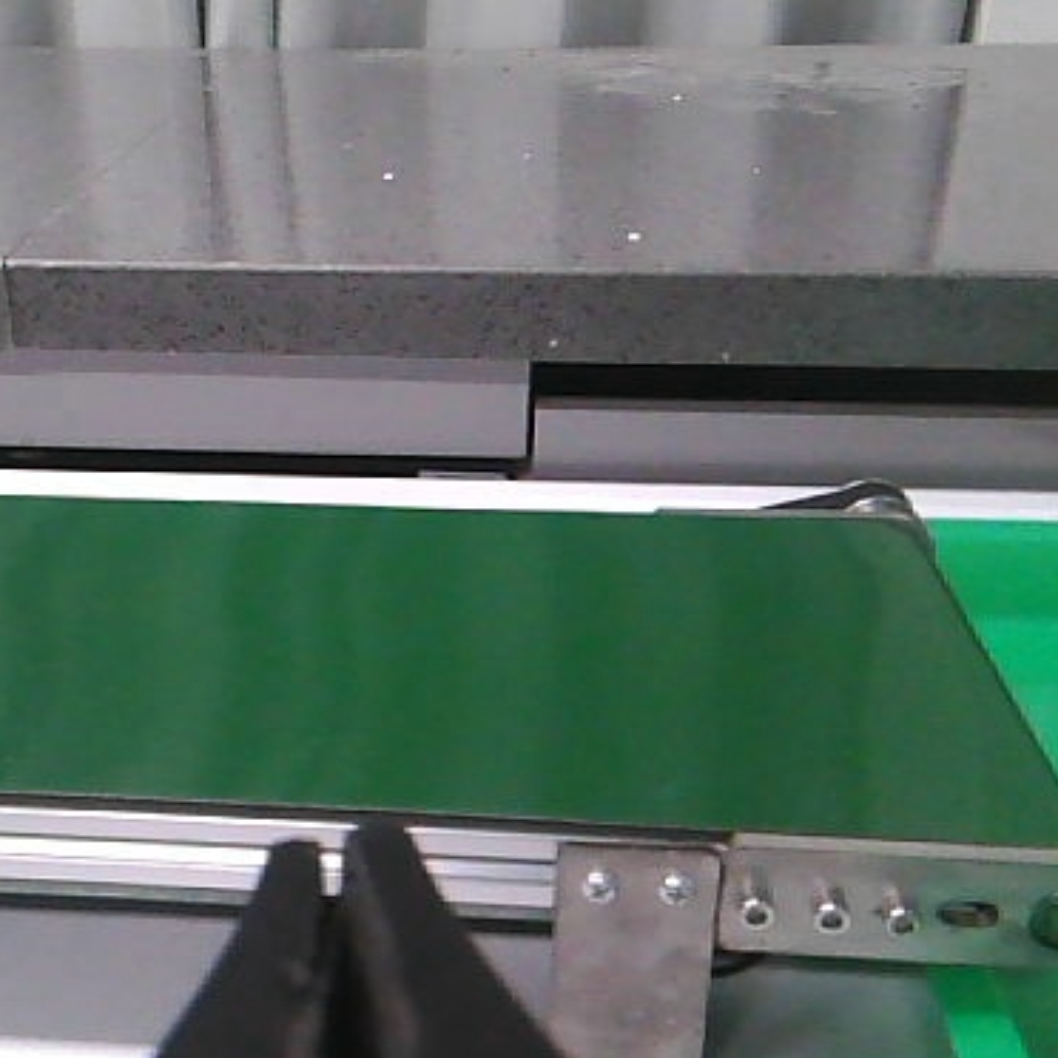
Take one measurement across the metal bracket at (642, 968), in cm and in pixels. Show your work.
True span: about 3.2 cm
Edge pixels: (557, 965), (710, 972)
Apparent span = sqrt((710 - 557)^2 + (972 - 965)^2) = 153 px
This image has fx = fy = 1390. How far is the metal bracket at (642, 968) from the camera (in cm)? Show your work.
Distance = focal length * true span / apparent span = 1390 * 3.2 / 153 = 29.1 cm
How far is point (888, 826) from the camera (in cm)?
28.4
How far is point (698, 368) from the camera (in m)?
0.571
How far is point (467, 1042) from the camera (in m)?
0.081
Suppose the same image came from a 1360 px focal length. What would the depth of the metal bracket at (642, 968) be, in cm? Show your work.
Distance = focal length * true span / apparent span = 1360 * 3.2 / 153 = 28.4 cm
